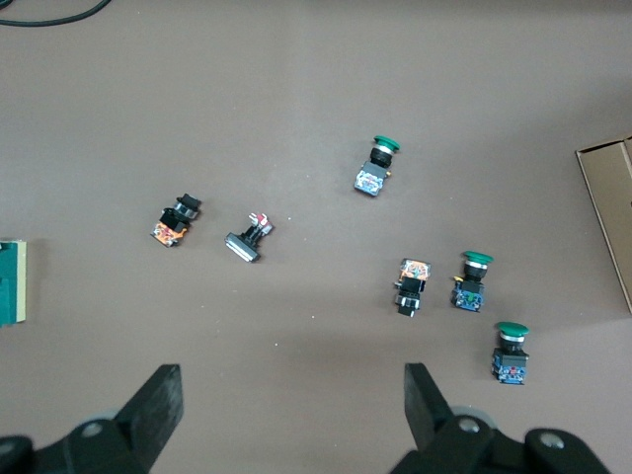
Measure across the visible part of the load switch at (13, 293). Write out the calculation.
Actual size ≈ 12.0 cm
Opposite edges: (13, 241), (13, 323)
Apparent size = 323 − 241 = 82 px
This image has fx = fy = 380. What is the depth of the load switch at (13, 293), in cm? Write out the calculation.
Depth = focal length × actual size ÷ apparent size = 380 × 12.0 ÷ 82 = 55.6 cm
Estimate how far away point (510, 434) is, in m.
0.539
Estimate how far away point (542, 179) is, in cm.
53.2
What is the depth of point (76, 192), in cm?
56.9
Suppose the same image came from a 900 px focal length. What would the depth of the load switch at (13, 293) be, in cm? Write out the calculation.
Depth = focal length × actual size ÷ apparent size = 900 × 12.0 ÷ 82 = 131.7 cm
